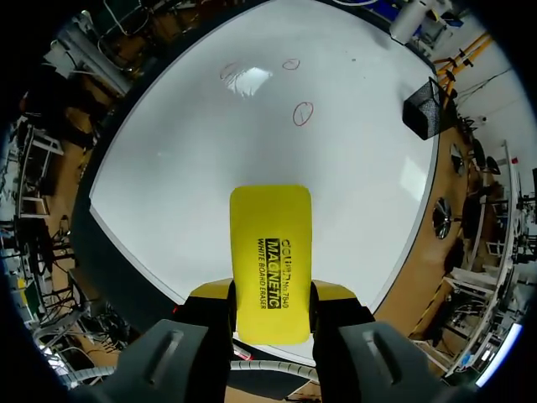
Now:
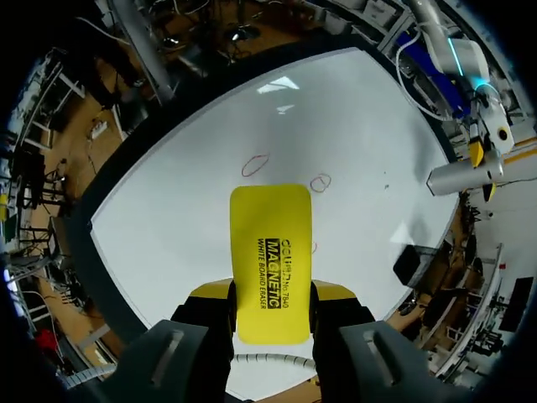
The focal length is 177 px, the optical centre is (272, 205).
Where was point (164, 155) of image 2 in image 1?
[150, 98]
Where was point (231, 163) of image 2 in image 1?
[209, 75]
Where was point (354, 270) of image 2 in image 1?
[364, 123]
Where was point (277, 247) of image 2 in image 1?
moved
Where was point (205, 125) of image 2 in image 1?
[180, 66]
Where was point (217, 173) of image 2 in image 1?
[200, 85]
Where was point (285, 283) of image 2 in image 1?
moved
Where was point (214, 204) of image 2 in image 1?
[202, 104]
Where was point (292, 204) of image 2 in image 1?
moved
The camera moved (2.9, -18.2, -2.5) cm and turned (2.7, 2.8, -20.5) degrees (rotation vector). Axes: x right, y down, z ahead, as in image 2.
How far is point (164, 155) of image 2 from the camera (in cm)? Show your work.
Match in image 1: (150, 98)
Lens distortion: too large to triangulate
Depth by eye ≈ 26.4 cm
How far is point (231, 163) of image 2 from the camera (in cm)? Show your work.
Match in image 1: (209, 75)
Lens distortion: too large to triangulate
Depth by eye ≈ 27.4 cm
